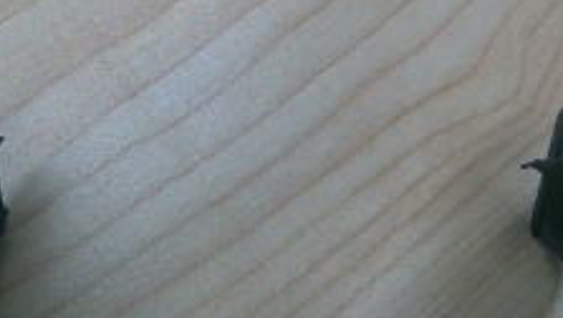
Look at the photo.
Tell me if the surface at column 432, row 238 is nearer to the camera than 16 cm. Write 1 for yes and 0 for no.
1
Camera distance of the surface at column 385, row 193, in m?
0.101 m
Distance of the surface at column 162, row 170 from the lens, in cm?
9.8 cm
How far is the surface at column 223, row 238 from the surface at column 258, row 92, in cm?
2.9 cm
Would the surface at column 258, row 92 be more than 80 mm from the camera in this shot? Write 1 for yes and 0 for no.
1
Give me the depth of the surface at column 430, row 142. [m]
0.105 m
